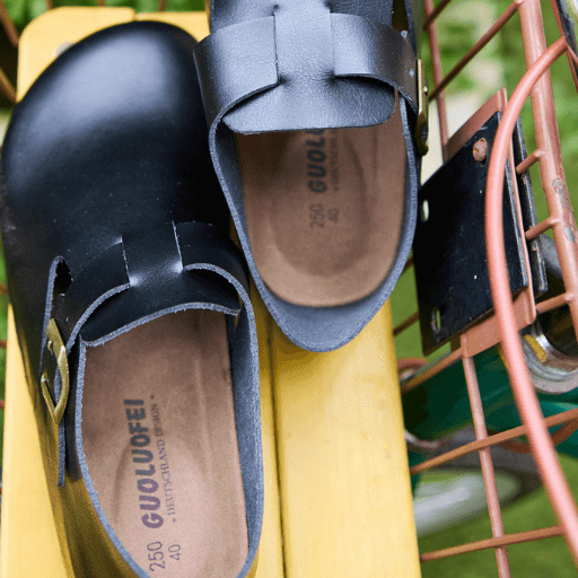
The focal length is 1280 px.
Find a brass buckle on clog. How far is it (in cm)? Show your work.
Location: (62, 368)
Edge pixels: (51, 317), (57, 425)
Span in the image = sqrt((57 - 51)^2 + (425 - 317)^2) = 108 px
Real span ≈ 3.9 cm
Depth = focal length * real span / span in the image = 1280 * 3.9 / 108 = 46.2 cm
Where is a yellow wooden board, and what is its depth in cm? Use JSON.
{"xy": [35, 517], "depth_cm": 49.5}
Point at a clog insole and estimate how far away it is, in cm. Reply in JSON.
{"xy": [169, 450], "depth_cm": 51.4}
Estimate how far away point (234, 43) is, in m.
0.466
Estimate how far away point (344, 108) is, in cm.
45.9
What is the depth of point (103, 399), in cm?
51.8
